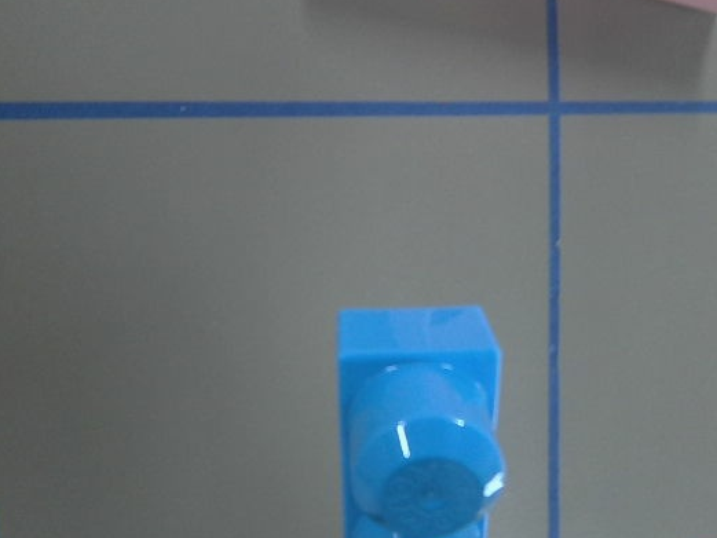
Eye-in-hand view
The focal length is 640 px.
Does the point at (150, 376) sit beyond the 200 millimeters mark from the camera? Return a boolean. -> True
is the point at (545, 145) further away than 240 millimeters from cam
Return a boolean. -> True
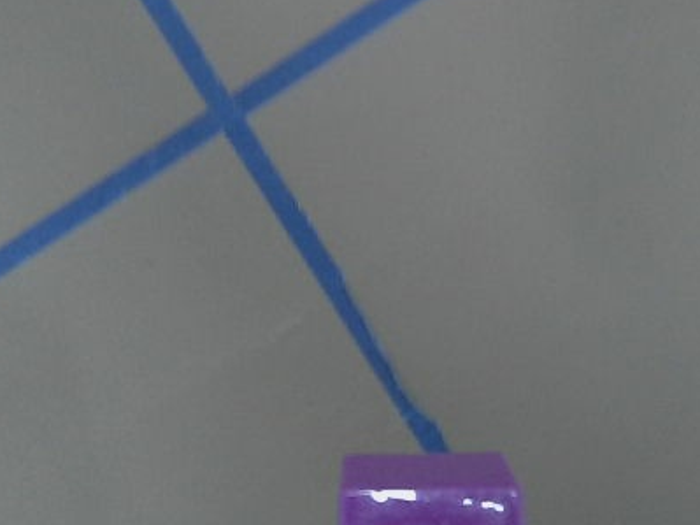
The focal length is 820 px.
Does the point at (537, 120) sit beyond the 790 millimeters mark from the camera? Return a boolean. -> False
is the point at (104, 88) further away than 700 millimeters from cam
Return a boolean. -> False
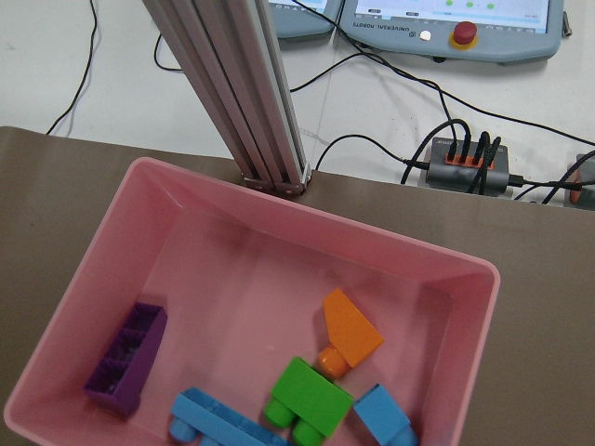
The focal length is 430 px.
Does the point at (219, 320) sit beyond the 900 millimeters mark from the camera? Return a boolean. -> False
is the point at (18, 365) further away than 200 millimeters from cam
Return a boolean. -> True
